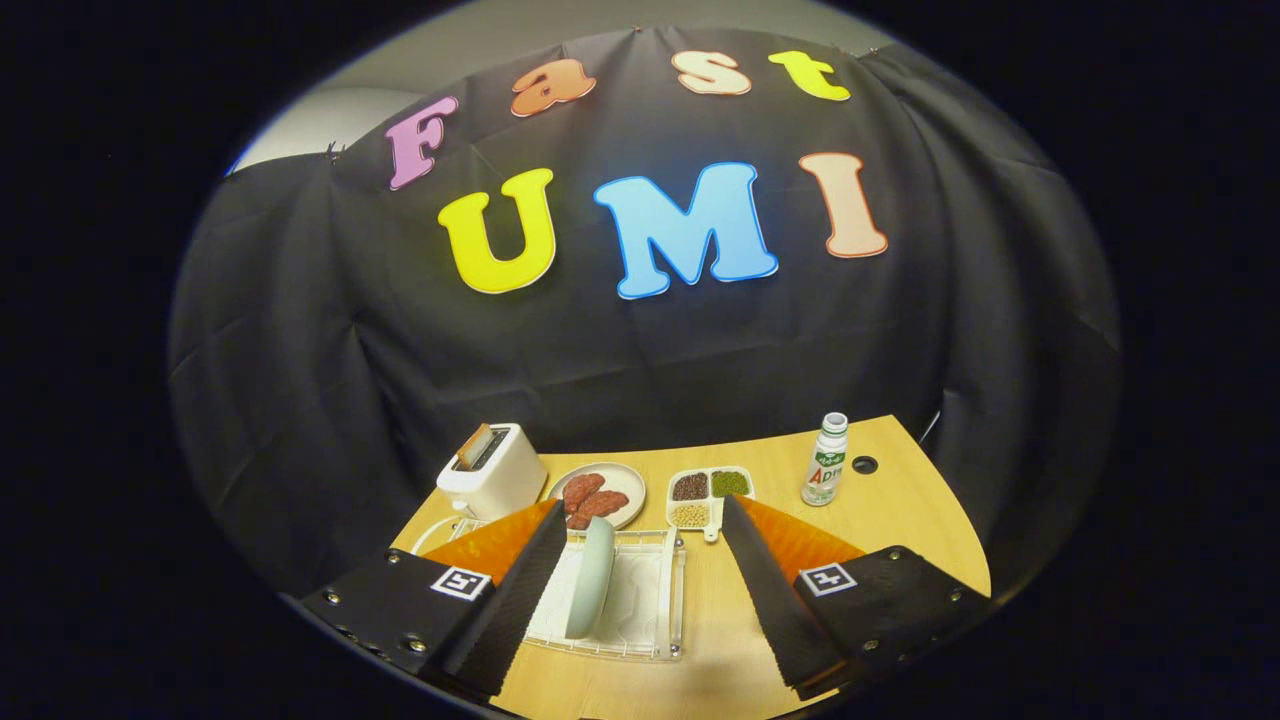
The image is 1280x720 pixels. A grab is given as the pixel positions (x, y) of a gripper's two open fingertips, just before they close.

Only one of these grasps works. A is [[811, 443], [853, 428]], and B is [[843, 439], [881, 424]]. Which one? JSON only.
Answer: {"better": "A", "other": "finger_hits_object"}

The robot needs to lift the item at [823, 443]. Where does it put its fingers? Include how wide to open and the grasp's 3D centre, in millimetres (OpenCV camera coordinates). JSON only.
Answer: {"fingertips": [[810, 431], [854, 442]], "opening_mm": 69, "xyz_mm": [260, 103, 404]}

